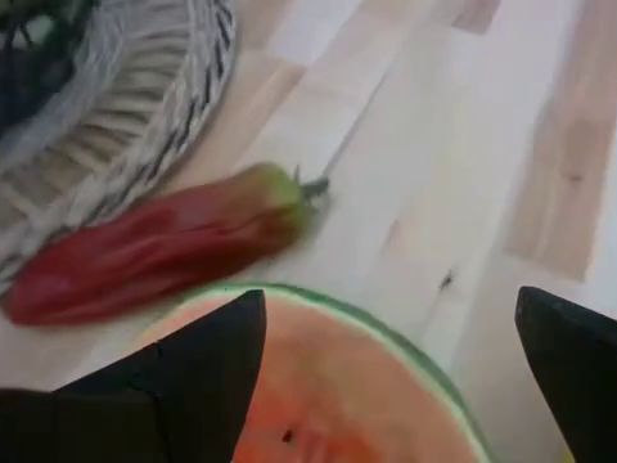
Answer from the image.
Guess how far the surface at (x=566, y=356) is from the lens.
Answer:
roughly 7.8 centimetres
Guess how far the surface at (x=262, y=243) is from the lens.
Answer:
roughly 17.7 centimetres
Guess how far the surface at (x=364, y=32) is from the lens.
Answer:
roughly 26.5 centimetres
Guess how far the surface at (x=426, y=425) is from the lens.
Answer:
roughly 11.3 centimetres
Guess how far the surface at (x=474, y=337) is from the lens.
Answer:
roughly 16.2 centimetres
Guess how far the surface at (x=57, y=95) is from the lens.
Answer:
roughly 23.6 centimetres
